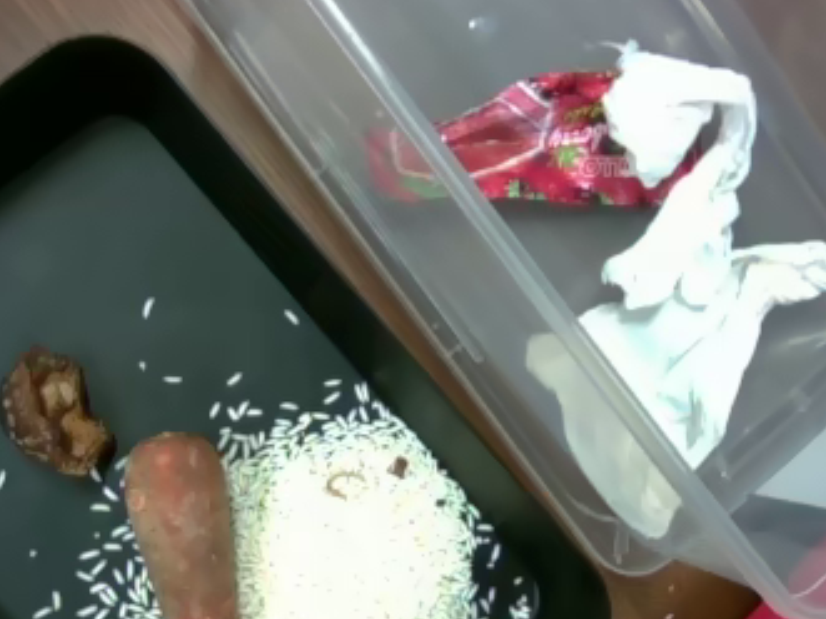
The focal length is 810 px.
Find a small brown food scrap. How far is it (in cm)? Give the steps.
Location: (53, 430)
Endpoints: (23, 358), (78, 476)
Size in the image = √((78 − 23)² + (476 − 358)²) = 130 px
Actual size ≈ 4.1 cm
Distance from the camera = focal length × actual size ÷ size in the image = 810 × 4.1 ÷ 130 = 25.5 cm
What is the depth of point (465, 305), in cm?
30.7
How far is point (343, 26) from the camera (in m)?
0.209
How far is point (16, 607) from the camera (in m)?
0.278
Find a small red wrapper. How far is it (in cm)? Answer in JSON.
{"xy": [530, 143], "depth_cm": 30.7}
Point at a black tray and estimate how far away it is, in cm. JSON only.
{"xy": [76, 205], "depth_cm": 28.7}
